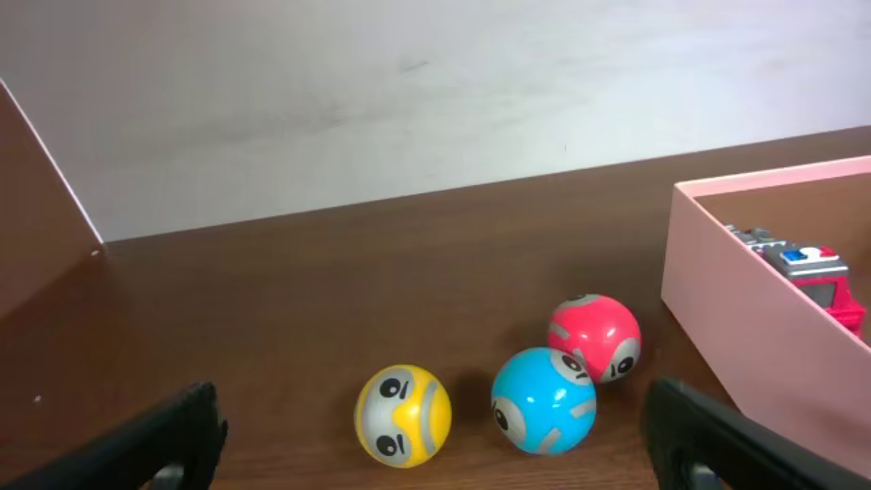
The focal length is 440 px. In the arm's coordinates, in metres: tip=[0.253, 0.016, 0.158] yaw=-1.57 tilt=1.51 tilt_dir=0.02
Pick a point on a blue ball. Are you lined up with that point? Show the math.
Blue ball: pixel (542, 395)
Going straight down, the gripper lands: below the picture
Error right in the picture ≈ 0.038 m
Error up in the picture ≈ 0.098 m
Picture right, in the arm's axes = (cos(yaw), sin(yaw)) = (cos(-1.57), sin(-1.57)) = (0.001, -1.000)
Picture up, in the arm's axes = (-sin(yaw), cos(yaw)) = (1.000, 0.001)
Move = error right × picture right + error up × picture up = 0.038 × (0.001, -1.000) + 0.098 × (1.000, 0.001) = (0.098, -0.038) m
Target = tip + move = (0.253, 0.016) + (0.098, -0.038) = (0.351, -0.022) m
Distance to move = √(0.098² + (-0.038)²) = 0.105 m
Lined up (within 0.02 m)? 0.105 ≥ 0.02, so no
